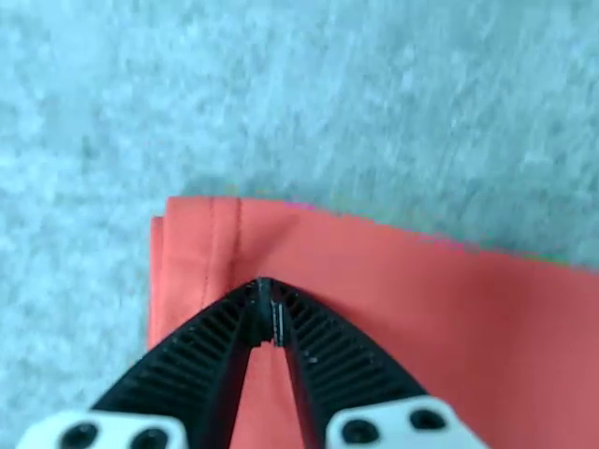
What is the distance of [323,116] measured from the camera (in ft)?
0.347

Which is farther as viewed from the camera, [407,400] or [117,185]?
[117,185]

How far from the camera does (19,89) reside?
0.103m

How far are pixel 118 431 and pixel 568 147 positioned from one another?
12.0cm

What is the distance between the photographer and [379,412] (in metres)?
0.078

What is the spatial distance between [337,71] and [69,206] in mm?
76

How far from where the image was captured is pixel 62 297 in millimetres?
118

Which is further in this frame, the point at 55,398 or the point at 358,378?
the point at 55,398

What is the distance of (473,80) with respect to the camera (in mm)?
104

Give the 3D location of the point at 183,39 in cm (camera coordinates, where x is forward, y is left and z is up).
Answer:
(10.0, 2.4, 4.2)

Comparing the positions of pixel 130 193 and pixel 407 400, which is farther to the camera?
pixel 130 193

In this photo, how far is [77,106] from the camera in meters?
0.104

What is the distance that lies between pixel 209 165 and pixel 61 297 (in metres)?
0.056

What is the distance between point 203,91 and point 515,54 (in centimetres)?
7.5

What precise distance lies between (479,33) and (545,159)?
3.6cm

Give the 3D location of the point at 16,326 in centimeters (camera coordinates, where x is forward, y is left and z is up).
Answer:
(11.9, 7.6, -3.0)

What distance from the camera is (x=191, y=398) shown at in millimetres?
86

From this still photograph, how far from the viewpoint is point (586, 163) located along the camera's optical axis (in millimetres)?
109

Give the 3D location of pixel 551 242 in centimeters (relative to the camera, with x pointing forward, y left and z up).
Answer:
(11.5, -7.1, -0.6)

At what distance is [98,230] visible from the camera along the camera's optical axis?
0.113 m

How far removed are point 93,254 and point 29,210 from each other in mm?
19
